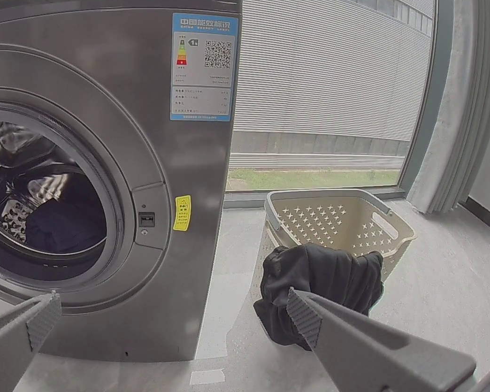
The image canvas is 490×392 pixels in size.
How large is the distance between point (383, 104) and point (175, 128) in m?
1.518

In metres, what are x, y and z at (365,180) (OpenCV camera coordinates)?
(0.808, -0.089, 1.627)

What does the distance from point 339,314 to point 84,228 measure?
0.503 meters

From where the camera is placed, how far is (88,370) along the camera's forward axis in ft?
1.508

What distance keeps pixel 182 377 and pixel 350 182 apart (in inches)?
55.89

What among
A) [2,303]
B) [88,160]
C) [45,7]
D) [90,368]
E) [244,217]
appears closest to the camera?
[45,7]

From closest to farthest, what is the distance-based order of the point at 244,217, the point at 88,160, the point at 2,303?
the point at 88,160 → the point at 2,303 → the point at 244,217

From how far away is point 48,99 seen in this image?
194 mm

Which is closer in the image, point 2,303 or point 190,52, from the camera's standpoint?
point 190,52

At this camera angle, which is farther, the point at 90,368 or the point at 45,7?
the point at 90,368

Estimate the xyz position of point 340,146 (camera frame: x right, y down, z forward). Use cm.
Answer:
(55.7, -26.9, 141.2)

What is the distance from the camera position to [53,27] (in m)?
0.154

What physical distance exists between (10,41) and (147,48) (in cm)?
15.2

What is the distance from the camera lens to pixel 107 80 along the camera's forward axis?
20.4 cm

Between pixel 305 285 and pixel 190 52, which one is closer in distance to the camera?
pixel 190 52

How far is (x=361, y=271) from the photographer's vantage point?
1.771 ft

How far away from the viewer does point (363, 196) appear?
793mm

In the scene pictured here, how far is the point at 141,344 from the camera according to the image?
1.522ft

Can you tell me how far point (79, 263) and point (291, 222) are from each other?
588mm

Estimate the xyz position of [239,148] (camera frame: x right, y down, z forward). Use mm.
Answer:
(-22, -230, 1193)

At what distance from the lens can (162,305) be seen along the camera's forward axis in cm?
40.4

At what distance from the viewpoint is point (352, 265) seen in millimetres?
507

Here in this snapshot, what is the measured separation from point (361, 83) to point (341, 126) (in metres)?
0.259
